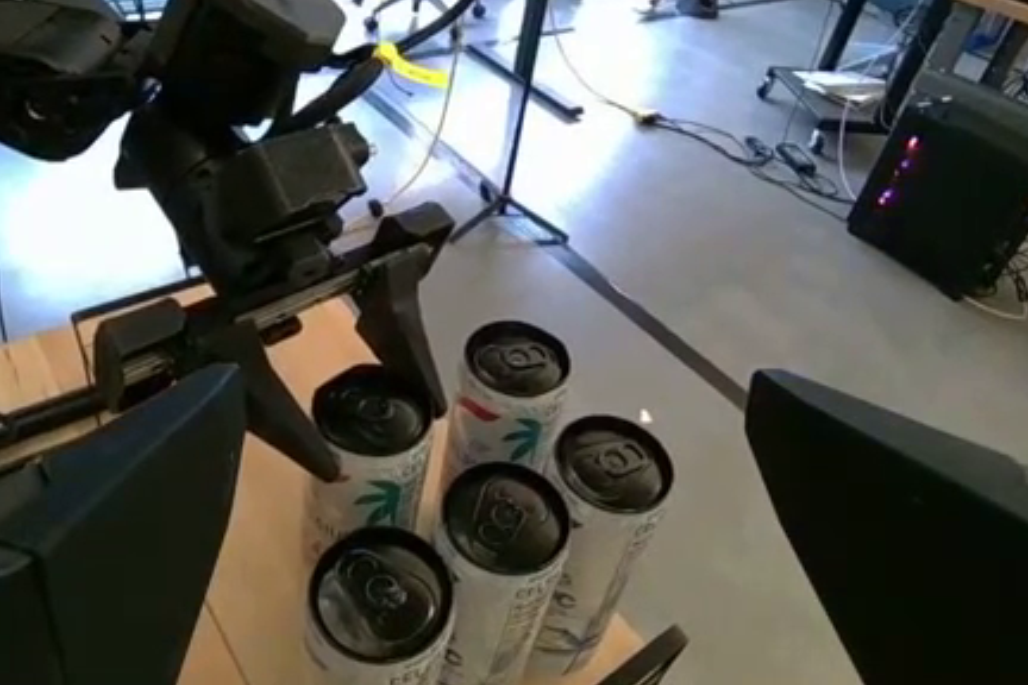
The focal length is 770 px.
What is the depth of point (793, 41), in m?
4.40
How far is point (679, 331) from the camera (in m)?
2.23
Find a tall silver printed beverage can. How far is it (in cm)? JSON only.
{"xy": [505, 524], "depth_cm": 31.5}
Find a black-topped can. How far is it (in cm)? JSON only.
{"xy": [610, 464], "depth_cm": 34.5}
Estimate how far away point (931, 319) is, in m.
2.42
